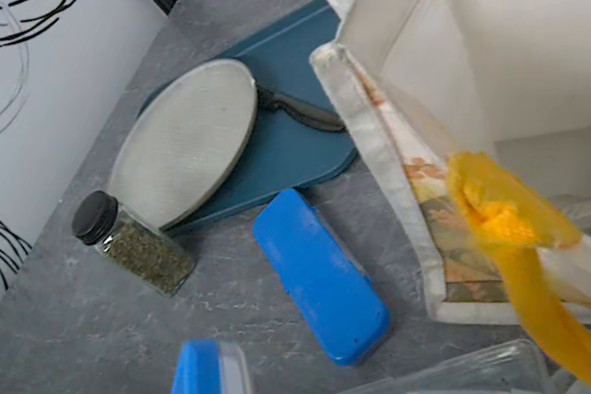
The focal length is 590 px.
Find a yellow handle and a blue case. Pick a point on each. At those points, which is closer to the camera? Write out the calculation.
Yellow handle: at (504, 198), depth ≈ 15.7 cm
Blue case: at (333, 293), depth ≈ 41.5 cm
Compare the depths: 15.7 < 41.5
Answer: yellow handle
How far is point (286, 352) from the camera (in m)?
0.438
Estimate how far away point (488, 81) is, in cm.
30.6
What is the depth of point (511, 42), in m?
0.280
